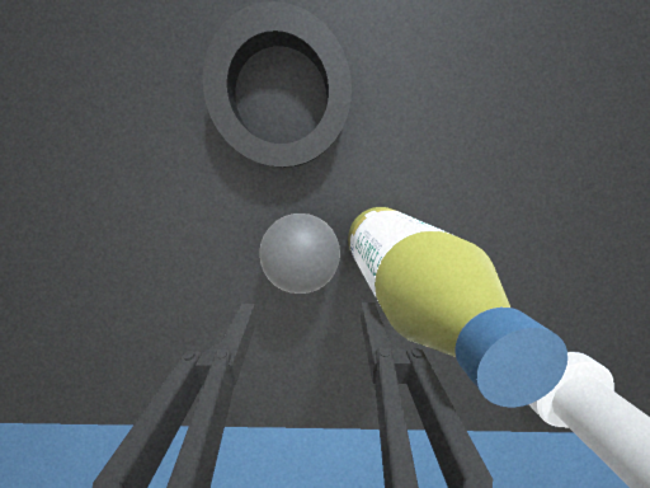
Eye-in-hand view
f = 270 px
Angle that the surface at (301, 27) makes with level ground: 0°
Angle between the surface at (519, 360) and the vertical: 90°
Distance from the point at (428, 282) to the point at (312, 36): 19 cm
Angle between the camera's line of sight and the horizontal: 75°
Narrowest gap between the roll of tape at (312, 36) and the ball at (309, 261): 4 cm
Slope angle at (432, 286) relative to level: 64°
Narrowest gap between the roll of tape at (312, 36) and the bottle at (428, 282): 6 cm
